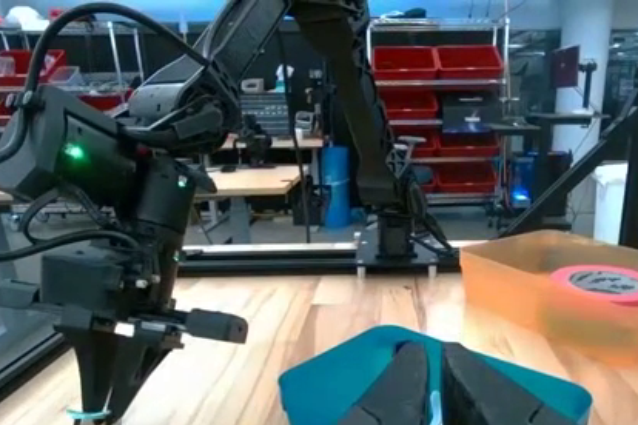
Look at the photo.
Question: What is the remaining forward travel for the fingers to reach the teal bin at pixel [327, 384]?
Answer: 9.1 in

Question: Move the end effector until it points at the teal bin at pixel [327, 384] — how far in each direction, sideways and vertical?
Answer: left by 2.3 in, down by 5.7 in

